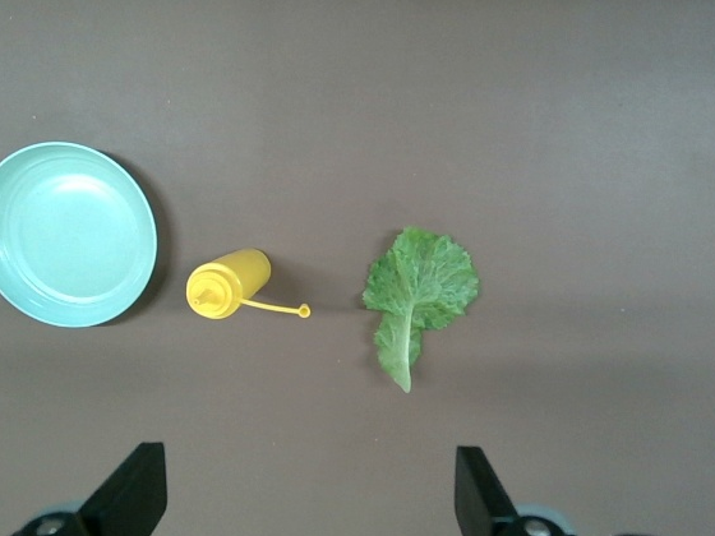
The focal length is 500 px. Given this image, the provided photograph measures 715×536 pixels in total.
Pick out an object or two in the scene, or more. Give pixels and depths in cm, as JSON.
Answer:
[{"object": "ruffled green lettuce leaf", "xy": [418, 289], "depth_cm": 52.9}, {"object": "yellow squeeze bottle", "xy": [229, 283], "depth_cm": 40.0}, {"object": "mint-green plate", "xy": [64, 234], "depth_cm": 53.7}]

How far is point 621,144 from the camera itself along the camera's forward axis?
1.731 ft

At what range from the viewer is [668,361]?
56.2cm

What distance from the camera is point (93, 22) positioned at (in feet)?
1.679

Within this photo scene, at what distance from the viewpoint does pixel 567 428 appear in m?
0.575

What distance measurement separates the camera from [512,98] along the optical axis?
52.1cm

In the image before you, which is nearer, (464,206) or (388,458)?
(464,206)

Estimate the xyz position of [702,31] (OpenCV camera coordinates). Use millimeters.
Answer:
(352, -241, 511)

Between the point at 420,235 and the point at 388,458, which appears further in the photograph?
the point at 388,458

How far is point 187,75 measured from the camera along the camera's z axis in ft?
1.703

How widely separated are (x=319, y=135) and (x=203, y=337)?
0.857 feet

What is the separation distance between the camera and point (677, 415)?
0.571m

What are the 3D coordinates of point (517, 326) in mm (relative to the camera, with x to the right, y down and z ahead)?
(180, 65, 557)

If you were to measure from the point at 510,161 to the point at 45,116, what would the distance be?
19.78 inches

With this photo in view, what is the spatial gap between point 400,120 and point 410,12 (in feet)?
0.355

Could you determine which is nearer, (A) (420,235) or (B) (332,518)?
(A) (420,235)

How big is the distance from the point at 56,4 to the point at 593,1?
1.813 feet

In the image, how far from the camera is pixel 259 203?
1.767 feet
